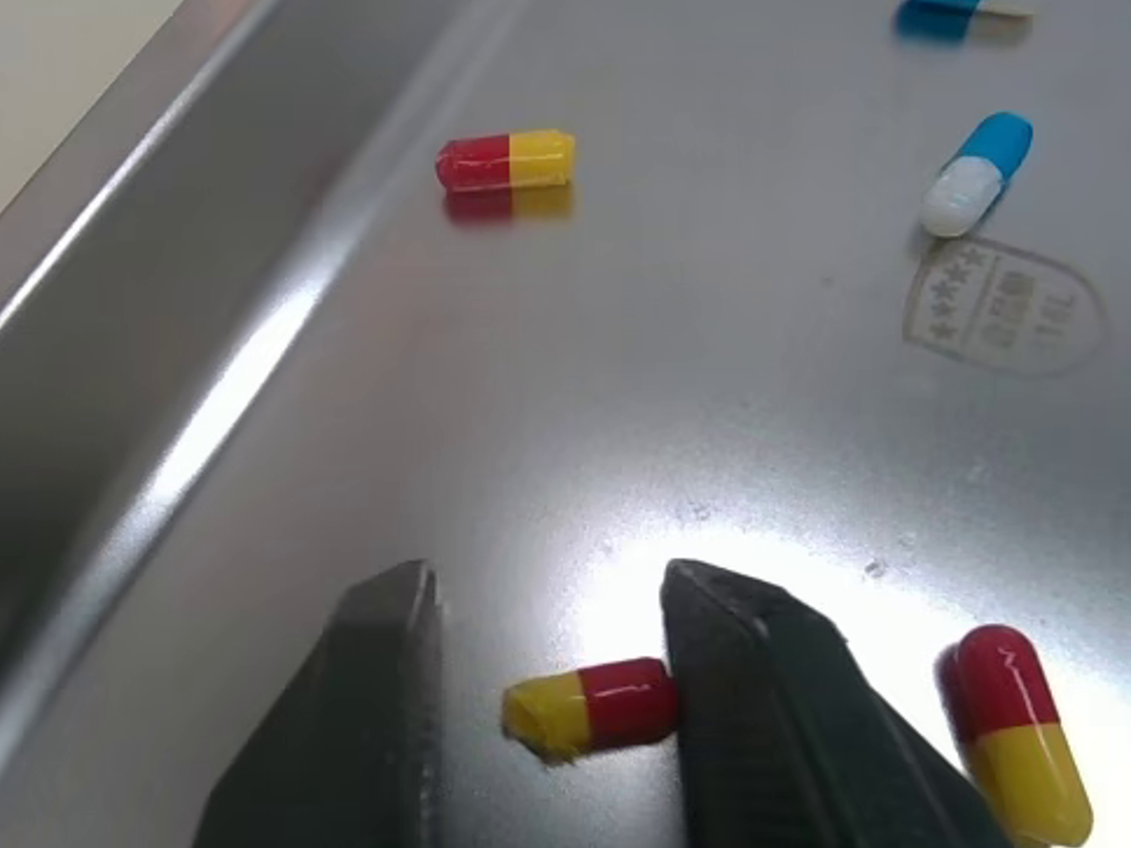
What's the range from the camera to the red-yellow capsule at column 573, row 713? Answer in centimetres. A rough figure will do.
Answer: The distance from the camera to the red-yellow capsule at column 573, row 713 is 10 centimetres.
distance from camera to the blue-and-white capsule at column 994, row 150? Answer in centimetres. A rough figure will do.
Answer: From where the picture was taken, the blue-and-white capsule at column 994, row 150 is about 12 centimetres away.
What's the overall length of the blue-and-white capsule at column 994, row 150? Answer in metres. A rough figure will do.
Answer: The true length of the blue-and-white capsule at column 994, row 150, not its pixel size, is 0.02 metres.
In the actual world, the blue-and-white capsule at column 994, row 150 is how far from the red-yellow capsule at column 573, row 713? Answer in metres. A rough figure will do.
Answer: The vector from the blue-and-white capsule at column 994, row 150 to the red-yellow capsule at column 573, row 713 has a length of 0.09 metres.
